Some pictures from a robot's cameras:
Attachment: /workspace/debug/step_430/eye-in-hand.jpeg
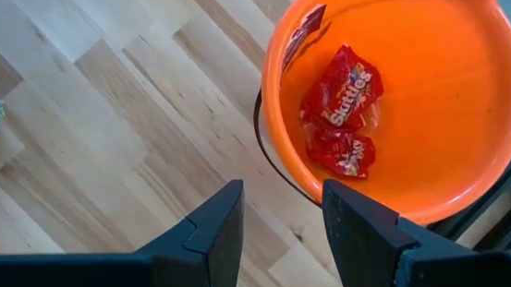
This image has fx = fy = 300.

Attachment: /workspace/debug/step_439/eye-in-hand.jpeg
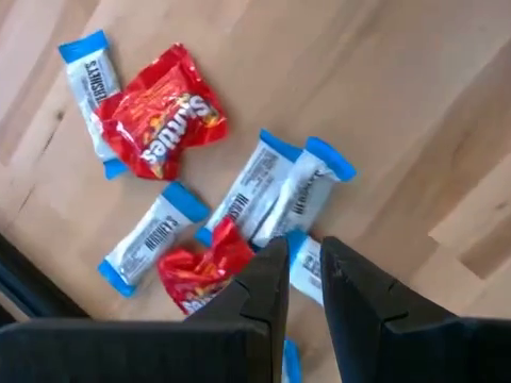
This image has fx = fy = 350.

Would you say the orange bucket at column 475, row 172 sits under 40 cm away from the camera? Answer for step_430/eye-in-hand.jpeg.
yep
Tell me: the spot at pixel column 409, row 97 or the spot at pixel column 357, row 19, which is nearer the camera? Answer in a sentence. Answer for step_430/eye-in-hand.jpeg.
The spot at pixel column 357, row 19 is nearer.
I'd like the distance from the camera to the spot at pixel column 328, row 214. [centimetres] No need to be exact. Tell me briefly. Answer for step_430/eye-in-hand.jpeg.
Looks like 10 cm.
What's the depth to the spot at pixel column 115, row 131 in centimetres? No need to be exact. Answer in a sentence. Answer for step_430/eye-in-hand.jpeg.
It's roughly 30 cm from the lens.
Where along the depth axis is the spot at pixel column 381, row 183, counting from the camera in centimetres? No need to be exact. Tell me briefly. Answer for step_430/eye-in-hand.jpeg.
Approximately 24 cm.
